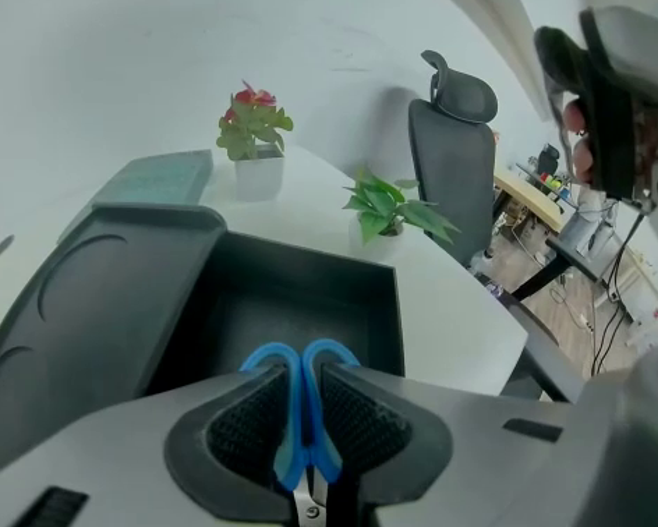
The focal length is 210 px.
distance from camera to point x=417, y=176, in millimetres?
about 448 mm
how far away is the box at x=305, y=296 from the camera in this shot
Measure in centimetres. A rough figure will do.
about 19 cm
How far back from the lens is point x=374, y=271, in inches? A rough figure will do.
about 6 in
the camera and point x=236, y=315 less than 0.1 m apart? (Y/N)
N
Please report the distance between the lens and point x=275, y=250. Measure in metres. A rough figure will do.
about 0.16 m
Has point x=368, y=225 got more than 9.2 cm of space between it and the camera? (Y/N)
Y
